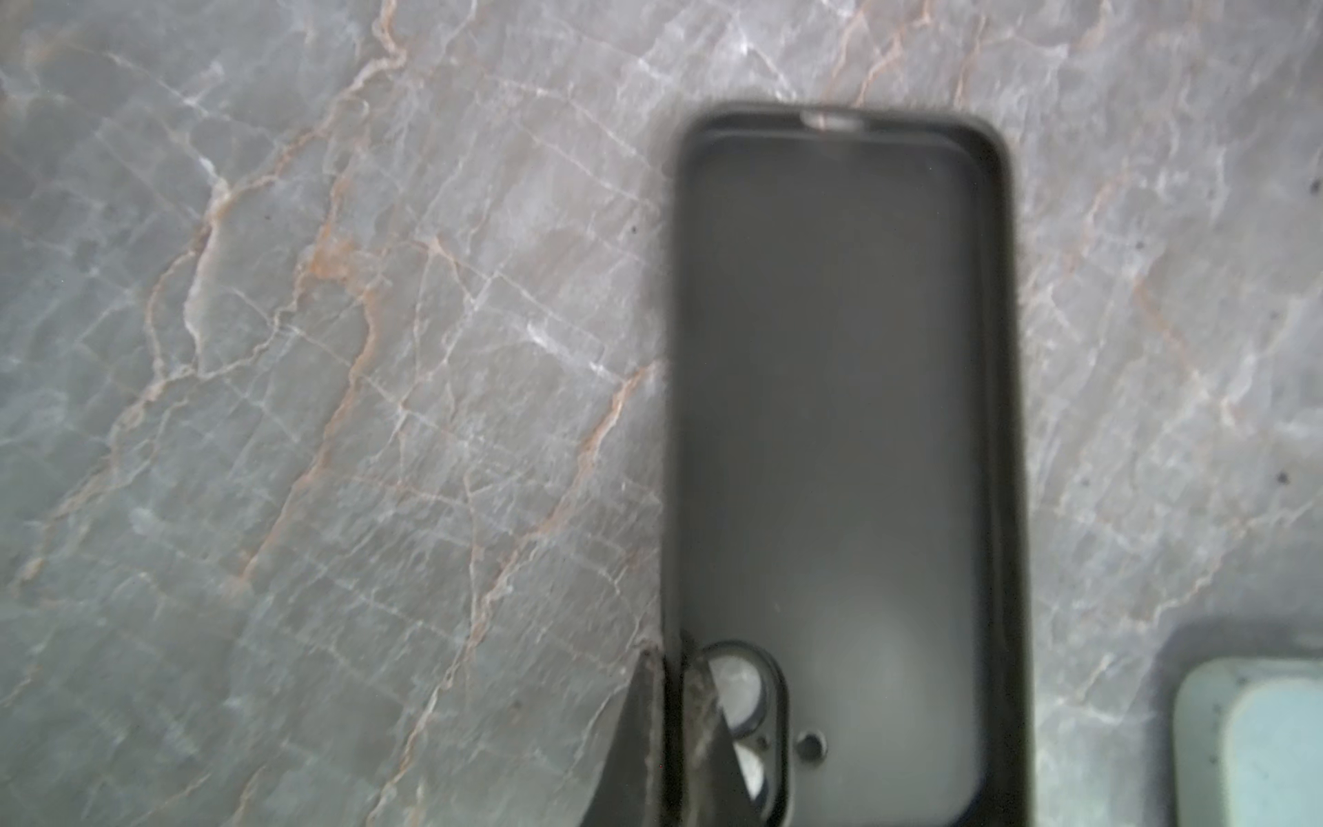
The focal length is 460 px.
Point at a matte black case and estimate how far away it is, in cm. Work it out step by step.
Location: (843, 555)
Opposite edges: (669, 469), (1021, 463)
Size in pixels = √((1021 − 669)² + (469 − 463)²) = 352 px
Actual size ≈ 8.0 cm
Distance = focal length × actual size / size in pixels = 460 × 8.0 / 352 = 10.5 cm
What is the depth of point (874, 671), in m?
0.101
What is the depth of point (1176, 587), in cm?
10.4
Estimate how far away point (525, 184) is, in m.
0.105
